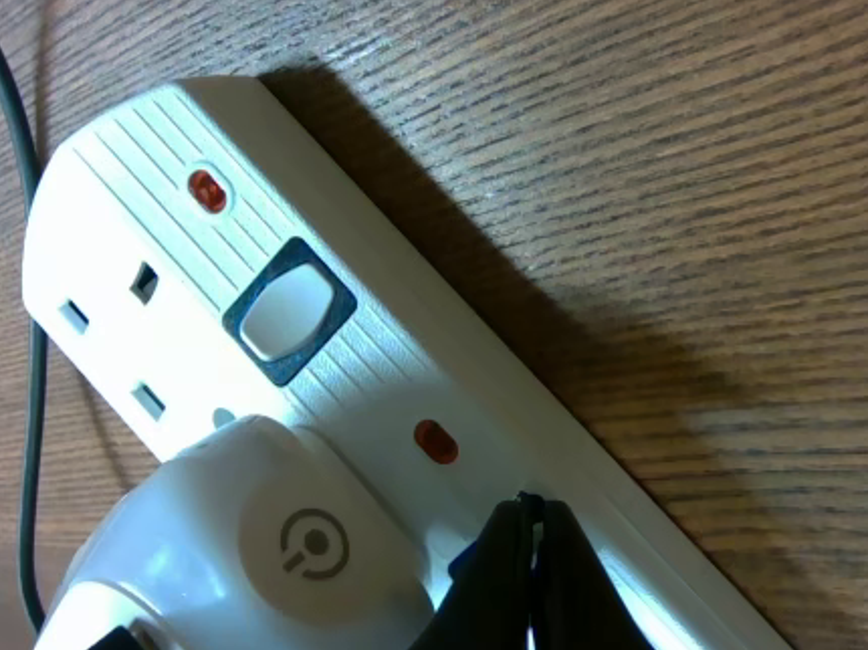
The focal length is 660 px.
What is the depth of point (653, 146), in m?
0.092
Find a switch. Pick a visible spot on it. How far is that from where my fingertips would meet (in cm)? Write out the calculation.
Where the fingertips would meet: pixel (533, 533), depth ≈ 9.5 cm
Switch: pixel (283, 321), depth ≈ 10.7 cm
Ahead = object depth − fingertip depth = 10.7 − 9.5 = 1.2 cm
Right of the fingertips ≈ -4.1 cm
Down from the fingertips ≈ -3.0 cm
Distance = √(ahead² + right² + down²) = √(1.2² + (-4.1)² + (-3.0)²) = 5.2 cm
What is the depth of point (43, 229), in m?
0.118
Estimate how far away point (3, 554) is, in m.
0.240
